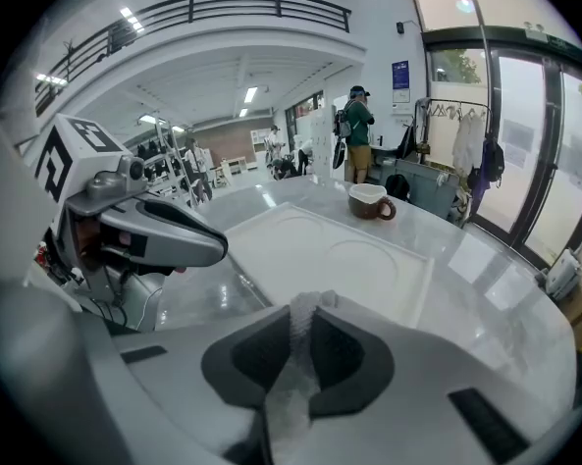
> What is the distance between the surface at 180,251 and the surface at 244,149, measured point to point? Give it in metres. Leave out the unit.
6.4
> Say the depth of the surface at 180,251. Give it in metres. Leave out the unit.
0.1
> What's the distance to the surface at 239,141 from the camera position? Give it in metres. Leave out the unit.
5.2
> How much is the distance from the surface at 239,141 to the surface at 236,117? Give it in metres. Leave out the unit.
1.0
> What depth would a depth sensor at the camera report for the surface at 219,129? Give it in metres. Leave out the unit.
4.8
